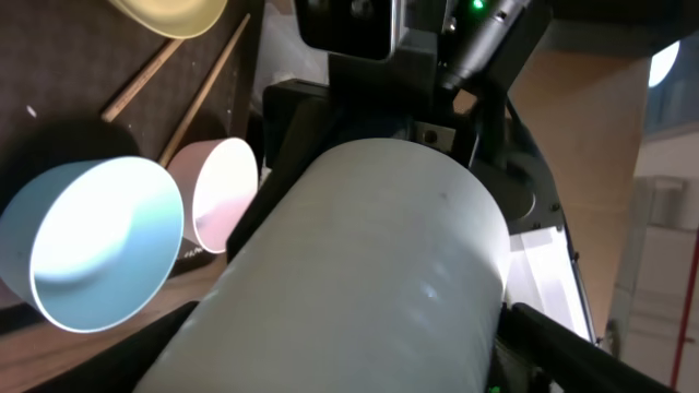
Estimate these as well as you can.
Q1. How much farther into the scene does the spot at column 567, row 57 lie than the spot at column 158, row 138 in cm? Roughly is fine. Reply in plain English.
A1. Roughly 59 centimeters farther from the camera.

Q2. Camera distance of the spot at column 581, row 66 in cm? Roughly is fine. Reply in plain English.
A2. Around 91 centimeters.

Q3. Could you estimate how far the spot at column 544, row 106 is from the camera in cm? Roughly is fine. Reply in plain English.
A3. Somewhere near 92 centimeters.

Q4. Judging from the image, how far is the spot at column 158, row 138 from the spot at column 48, row 197 in cm? Roughly is fine. Reply in plain English.
A4. About 13 centimeters apart.

Q5. For this image, determine the depth of the spot at column 48, row 197. Use cm. Roughly is fine. Reply in plain English.
A5. 20 centimeters, roughly.

Q6. the spot at column 629, row 310 vs the spot at column 149, row 81, which is further away
Reply in plain English.
A6. The farther one is the spot at column 629, row 310.

